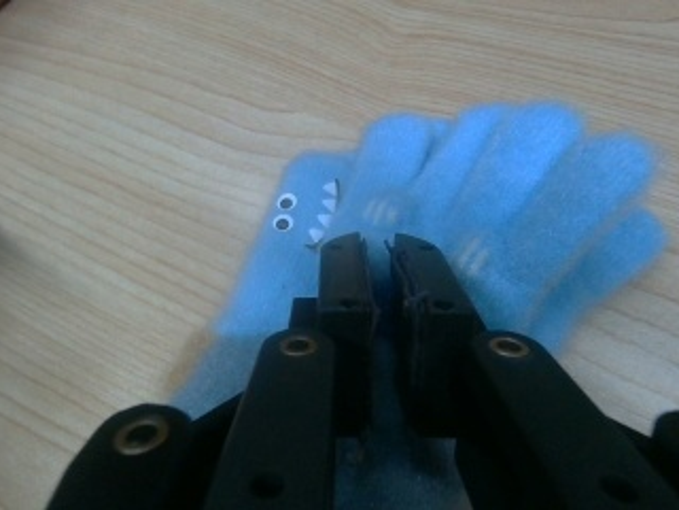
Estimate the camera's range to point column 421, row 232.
9.8 cm
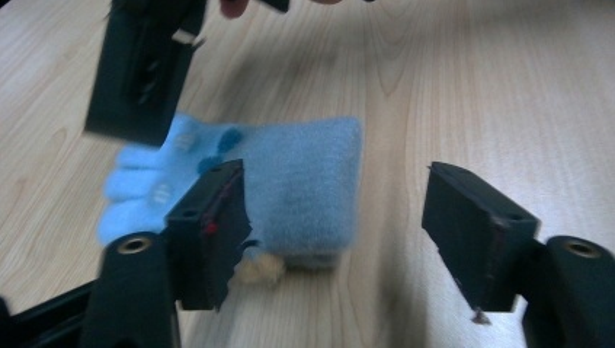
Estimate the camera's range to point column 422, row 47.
19.7 cm
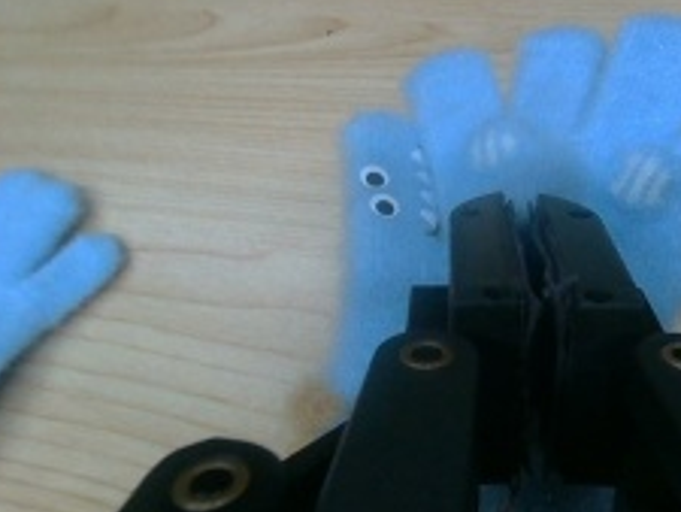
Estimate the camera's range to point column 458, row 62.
21.7 cm
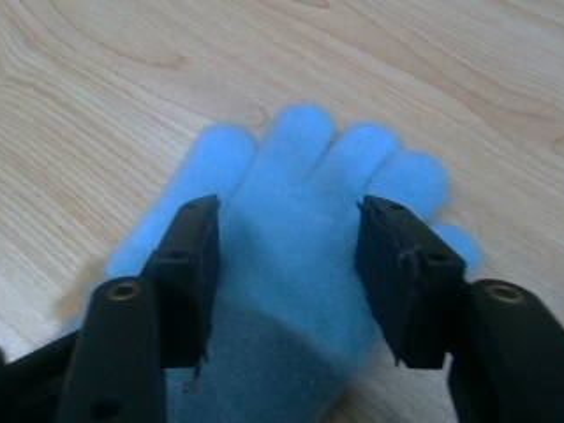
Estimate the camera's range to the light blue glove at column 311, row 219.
9.7 cm
